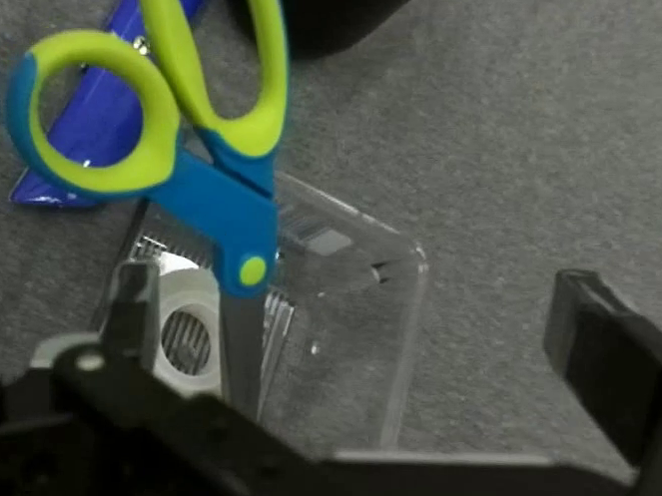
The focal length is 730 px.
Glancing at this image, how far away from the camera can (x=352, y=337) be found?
286 mm

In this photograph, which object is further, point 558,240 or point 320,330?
point 558,240

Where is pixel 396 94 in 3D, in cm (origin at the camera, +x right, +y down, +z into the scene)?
(3.2, -7.6, 36.5)

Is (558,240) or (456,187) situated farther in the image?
(558,240)

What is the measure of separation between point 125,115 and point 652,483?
0.749ft

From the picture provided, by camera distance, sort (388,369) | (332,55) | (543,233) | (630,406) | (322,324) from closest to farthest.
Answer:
(630,406) → (388,369) → (322,324) → (332,55) → (543,233)

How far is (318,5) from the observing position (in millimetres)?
288

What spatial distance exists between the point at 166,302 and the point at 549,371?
0.688 feet

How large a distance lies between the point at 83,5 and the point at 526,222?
0.240 metres

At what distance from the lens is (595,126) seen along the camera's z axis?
0.435 meters

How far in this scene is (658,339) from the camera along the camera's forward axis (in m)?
0.139

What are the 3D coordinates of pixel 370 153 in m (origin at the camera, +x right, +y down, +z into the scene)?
(0.018, -0.045, 0.348)

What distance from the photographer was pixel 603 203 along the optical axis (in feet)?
1.393

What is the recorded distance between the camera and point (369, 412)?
0.854 feet

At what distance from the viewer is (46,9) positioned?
0.919 feet

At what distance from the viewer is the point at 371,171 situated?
1.138 feet

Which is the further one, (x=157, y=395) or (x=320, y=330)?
(x=320, y=330)

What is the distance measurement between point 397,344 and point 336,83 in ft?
0.462

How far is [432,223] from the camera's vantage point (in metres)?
0.358

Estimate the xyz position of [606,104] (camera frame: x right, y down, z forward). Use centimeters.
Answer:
(15.6, -8.3, 44.6)

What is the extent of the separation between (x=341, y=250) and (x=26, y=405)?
0.180m

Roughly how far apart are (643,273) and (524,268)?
0.086 meters

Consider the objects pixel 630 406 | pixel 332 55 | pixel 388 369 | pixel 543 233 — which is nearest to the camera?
pixel 630 406
